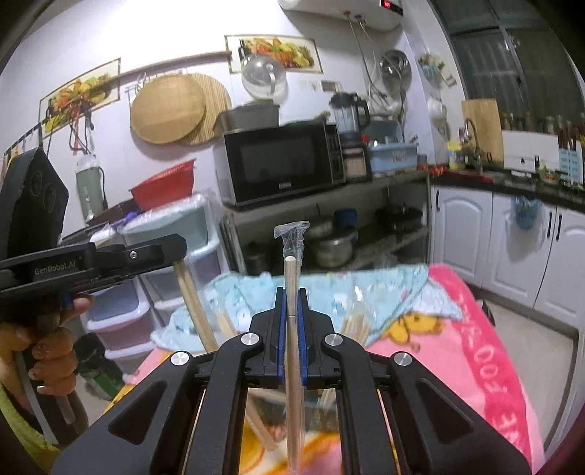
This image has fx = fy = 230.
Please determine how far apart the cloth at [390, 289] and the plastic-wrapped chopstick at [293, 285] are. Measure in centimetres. 48.3 cm
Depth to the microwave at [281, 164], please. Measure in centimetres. 77.3 cm
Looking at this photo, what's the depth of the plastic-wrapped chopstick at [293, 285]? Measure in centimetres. 11.5 cm
